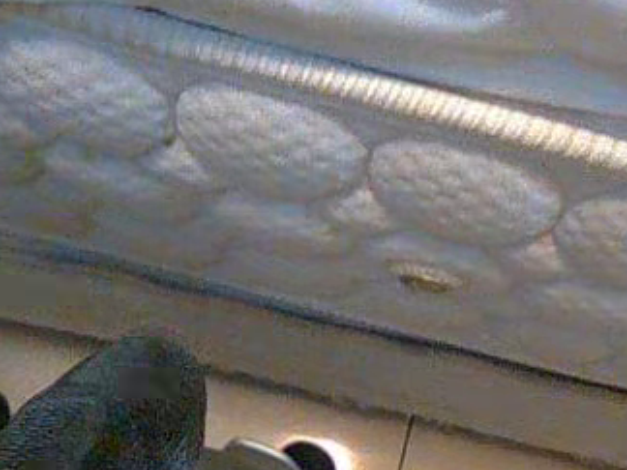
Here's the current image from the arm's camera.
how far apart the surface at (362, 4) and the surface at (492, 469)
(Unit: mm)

523 millimetres

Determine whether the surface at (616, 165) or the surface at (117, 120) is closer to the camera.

The surface at (616, 165)

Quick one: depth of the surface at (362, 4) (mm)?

207 millimetres

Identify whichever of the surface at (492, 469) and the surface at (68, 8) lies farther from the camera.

The surface at (492, 469)

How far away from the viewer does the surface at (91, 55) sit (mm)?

257 millimetres

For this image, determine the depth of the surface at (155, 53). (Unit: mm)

246 millimetres

